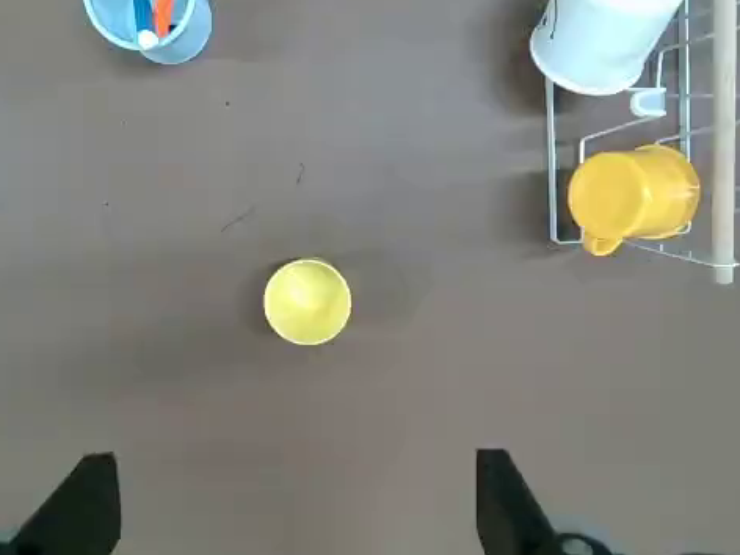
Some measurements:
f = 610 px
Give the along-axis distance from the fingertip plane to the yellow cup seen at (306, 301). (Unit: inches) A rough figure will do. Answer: 17 in
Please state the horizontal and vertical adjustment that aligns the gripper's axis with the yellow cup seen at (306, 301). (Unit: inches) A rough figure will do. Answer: Left by 1 in, then down by 2 in
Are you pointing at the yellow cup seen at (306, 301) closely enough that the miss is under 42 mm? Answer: No
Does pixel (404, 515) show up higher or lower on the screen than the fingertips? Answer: Lower
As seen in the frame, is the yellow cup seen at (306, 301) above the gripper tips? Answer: Yes
